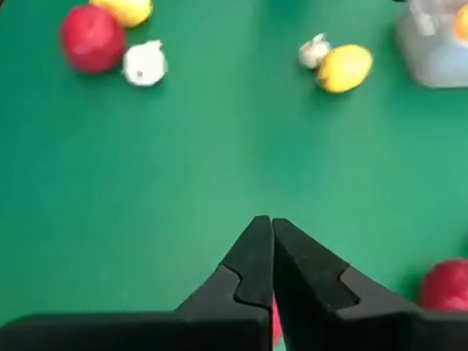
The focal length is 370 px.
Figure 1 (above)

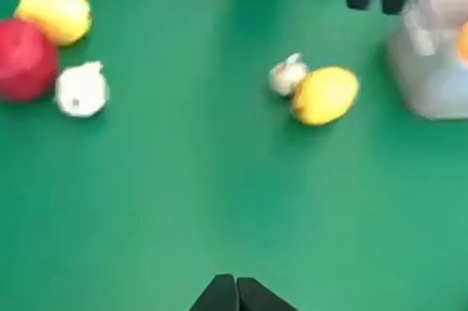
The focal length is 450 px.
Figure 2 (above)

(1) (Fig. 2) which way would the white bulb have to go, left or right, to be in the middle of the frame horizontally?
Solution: Right
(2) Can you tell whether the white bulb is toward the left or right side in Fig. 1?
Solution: Left
